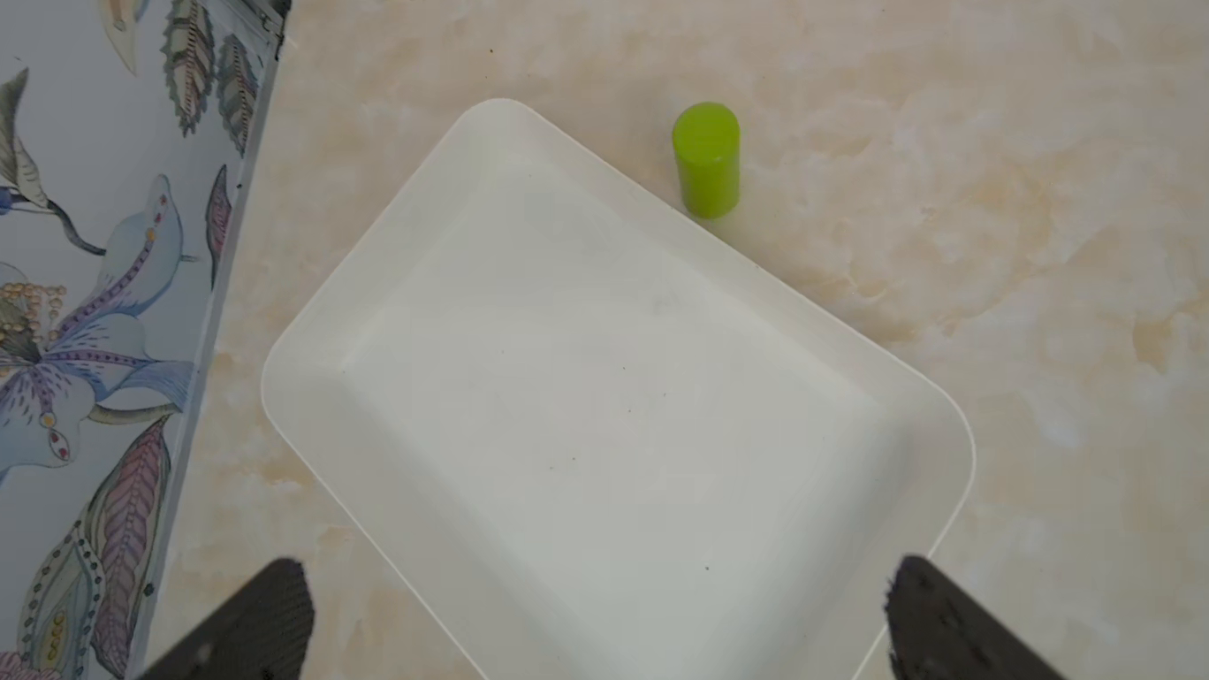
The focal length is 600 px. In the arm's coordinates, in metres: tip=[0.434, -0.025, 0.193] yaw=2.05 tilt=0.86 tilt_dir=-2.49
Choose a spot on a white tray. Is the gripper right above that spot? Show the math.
White tray: pixel (648, 475)
Spot straight below the gripper: (685, 539)
Gap right in the picture ≈ -0.016 m
Gap up in the picture ≈ 0.025 m
Picture right, in the arm's axes = (cos(yaw), sin(yaw)) = (cos(2.05), sin(2.05)) = (-0.461, 0.887)
Picture up, in the arm's axes = (-sin(yaw), cos(yaw)) = (-0.887, -0.461)
Move = gap right * picture right + gap up * picture up = -0.016 * (-0.461, 0.887) + 0.025 * (-0.887, -0.461) = (-0.015, -0.026) m
Target = tip + move = (0.434, -0.025) + (-0.015, -0.026) = (0.419, -0.051) m
Length of the move = sqrt((-0.015)^2 + (-0.026)^2) = 0.030 m
Lined up (within 0.02 m)? 0.030 >= 0.02, so no
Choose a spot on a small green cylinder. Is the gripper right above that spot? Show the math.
Small green cylinder: pixel (707, 128)
Spot straight below the gripper: (685, 539)
Gap right in the picture ≈ 0.023 m
Gap up in the picture ≈ 0.156 m
Picture right, in the arm's axes = (cos(yaw), sin(yaw)) = (cos(2.05), sin(2.05)) = (-0.461, 0.887)
Picture up, in the arm's axes = (-sin(yaw), cos(yaw)) = (-0.887, -0.461)
Move = gap right * picture right + gap up * picture up = 0.023 * (-0.461, 0.887) + 0.156 * (-0.887, -0.461) = (-0.149, -0.052) m
Target = tip + move = (0.434, -0.025) + (-0.149, -0.052) = (0.285, -0.077) m
Length of the move = sqrt((-0.149)^2 + (-0.052)^2) = 0.158 m
Lined up (within 0.02 m)? 0.158 >= 0.02, so no
